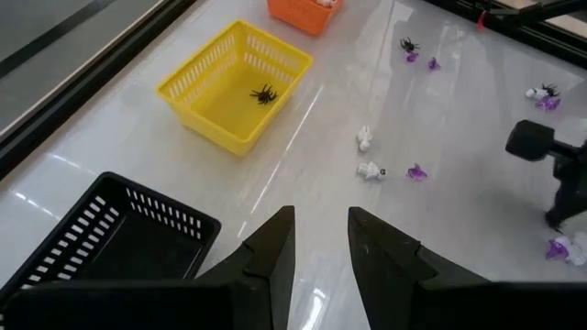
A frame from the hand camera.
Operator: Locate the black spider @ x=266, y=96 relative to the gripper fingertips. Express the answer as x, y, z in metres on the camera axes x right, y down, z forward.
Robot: (-0.048, -0.111, 0.272)
